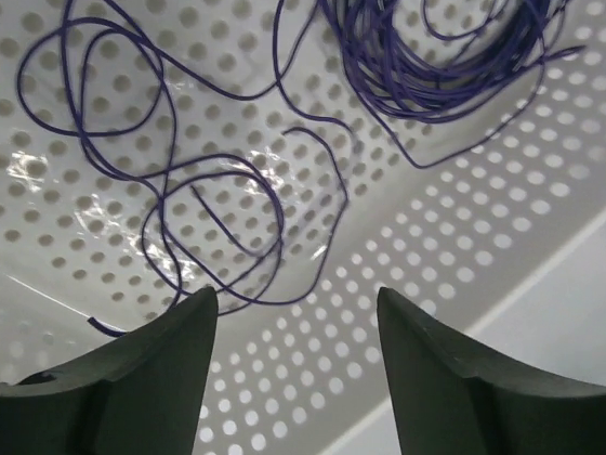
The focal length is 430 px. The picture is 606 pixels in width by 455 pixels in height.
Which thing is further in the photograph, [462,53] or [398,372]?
[462,53]

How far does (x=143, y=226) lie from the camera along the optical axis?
194 mm

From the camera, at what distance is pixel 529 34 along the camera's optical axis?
0.215 m

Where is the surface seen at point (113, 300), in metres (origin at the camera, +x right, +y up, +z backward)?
(-0.094, -0.036, -0.206)

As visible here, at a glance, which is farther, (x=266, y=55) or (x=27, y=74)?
(x=266, y=55)

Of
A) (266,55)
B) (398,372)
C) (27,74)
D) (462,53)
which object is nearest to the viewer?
(398,372)

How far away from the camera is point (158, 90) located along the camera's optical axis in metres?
0.170

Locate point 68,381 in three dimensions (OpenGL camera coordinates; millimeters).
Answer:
(-37, -25, -66)

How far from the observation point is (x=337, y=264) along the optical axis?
0.782 ft

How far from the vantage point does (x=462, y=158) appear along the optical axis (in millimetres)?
232

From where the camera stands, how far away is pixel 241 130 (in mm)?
192

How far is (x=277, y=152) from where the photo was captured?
20.3 centimetres

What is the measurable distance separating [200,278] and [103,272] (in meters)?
0.047

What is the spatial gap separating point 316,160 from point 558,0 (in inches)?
5.65

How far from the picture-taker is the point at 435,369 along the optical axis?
0.266 feet

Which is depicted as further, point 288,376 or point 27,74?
point 288,376

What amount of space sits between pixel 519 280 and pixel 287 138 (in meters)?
0.123

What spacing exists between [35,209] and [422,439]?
17.0 centimetres

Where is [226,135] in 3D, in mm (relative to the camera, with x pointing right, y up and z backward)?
(-34, 40, -190)

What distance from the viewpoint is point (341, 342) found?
213mm

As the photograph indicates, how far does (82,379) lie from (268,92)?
148mm

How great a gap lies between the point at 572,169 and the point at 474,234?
53 mm

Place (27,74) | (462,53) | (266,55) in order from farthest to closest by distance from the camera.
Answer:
(462,53) > (266,55) > (27,74)
